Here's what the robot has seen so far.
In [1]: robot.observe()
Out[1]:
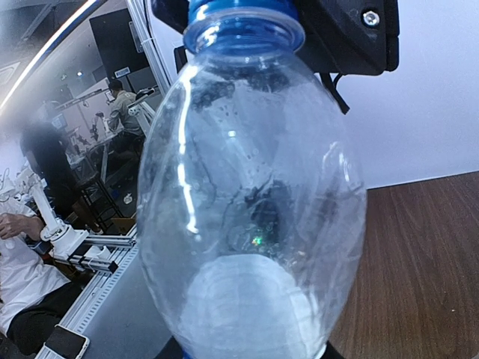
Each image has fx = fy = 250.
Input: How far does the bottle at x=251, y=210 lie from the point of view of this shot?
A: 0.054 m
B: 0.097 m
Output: A
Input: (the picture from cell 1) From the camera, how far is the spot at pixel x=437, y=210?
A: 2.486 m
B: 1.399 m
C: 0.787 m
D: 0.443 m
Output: D
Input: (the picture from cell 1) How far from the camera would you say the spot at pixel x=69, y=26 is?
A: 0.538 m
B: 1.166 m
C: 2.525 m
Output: C
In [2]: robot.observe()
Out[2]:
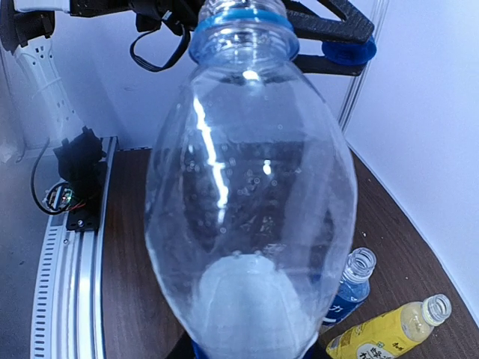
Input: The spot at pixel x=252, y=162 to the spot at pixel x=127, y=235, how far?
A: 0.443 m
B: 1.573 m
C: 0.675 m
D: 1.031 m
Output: A
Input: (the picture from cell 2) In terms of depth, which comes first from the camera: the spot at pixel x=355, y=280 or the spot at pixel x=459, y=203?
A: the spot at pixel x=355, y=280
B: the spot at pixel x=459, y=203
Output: A
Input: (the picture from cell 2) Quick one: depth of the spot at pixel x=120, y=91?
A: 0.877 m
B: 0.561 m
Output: B
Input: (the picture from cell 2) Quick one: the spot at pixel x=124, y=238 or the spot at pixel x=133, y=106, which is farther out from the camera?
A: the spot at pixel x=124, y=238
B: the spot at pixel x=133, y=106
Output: B
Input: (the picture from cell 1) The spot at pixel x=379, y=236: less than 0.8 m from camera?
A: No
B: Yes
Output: B
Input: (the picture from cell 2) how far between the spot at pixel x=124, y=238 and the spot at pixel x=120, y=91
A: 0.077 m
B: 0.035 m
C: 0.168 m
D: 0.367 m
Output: D
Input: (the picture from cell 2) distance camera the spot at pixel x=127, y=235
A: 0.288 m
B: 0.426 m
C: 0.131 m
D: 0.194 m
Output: B
